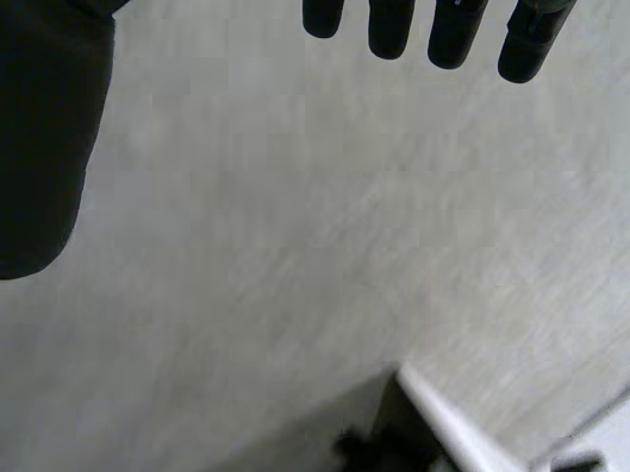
Depth-wise, which is further back, pixel (392, 163) or pixel (259, 153)? Reply in plain English.

Pixel (392, 163) is farther.

Would pixel (287, 247) be farther from the viewpoint than pixel (141, 120)?

yes

Estimate depth: pixel (398, 378). Reply in plain English.

46.2 inches, roughly.

Could you estimate how far pixel (416, 470) is from the camera? Reply in plain English.

It's about 49.6 inches away.

